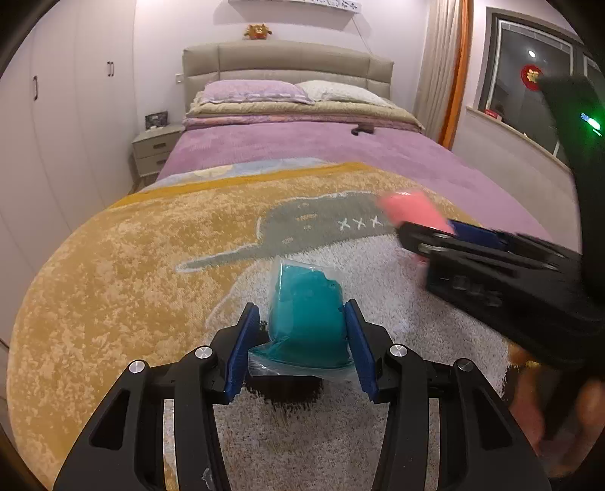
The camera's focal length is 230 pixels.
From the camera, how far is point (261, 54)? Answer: 134.3 centimeters
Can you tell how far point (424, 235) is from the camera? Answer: 12.7 centimeters
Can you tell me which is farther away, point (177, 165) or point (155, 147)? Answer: Point (155, 147)
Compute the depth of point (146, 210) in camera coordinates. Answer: 20.4 centimeters
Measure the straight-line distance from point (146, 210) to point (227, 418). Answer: 21.2 centimeters
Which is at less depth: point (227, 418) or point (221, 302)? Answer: Point (227, 418)
